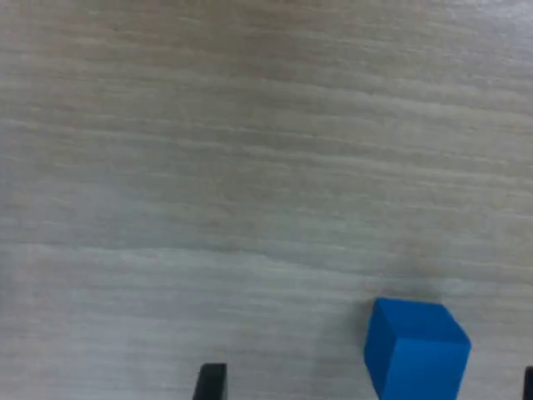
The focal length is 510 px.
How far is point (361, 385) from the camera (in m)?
0.197
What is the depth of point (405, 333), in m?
0.164
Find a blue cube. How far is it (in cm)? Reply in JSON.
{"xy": [417, 347], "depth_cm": 16.1}
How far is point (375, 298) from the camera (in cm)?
18.5
